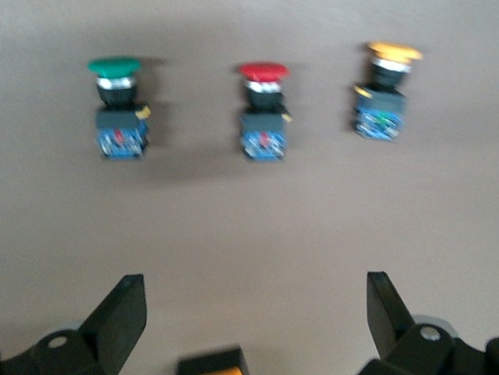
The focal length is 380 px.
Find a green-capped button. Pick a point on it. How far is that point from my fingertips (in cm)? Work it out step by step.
Where the fingertips would meet: at (256, 279), depth ~ 16.4 cm
Green-capped button: at (110, 67), depth ~ 28.1 cm
Ahead = object depth - fingertip depth = 28.1 - 16.4 = 11.7 cm
Right of the fingertips ~ -11.7 cm
Down from the fingertips ~ -11.5 cm
Total distance = sqrt(ahead**2 + right**2 + down**2) = sqrt(11.7**2 + (-11.7)**2 + (-11.5)**2) = 20.2 cm
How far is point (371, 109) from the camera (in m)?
0.314
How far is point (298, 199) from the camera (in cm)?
36.3
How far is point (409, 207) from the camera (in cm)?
37.8
